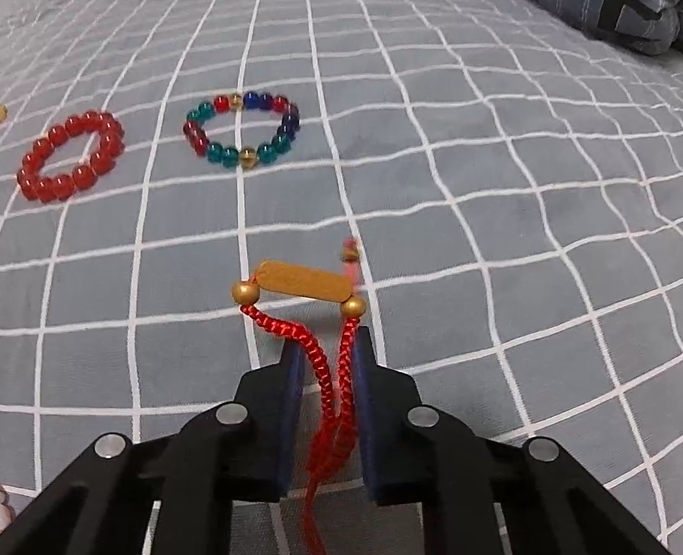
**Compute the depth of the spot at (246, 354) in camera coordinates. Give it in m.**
around 0.144 metres

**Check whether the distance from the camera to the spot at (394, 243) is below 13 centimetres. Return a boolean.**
false

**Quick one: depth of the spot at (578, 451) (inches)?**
around 4.8 inches

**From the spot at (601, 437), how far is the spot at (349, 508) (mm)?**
around 102 millimetres

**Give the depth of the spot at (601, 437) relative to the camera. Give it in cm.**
around 12.4 centimetres

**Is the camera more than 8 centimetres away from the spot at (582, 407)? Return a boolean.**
true

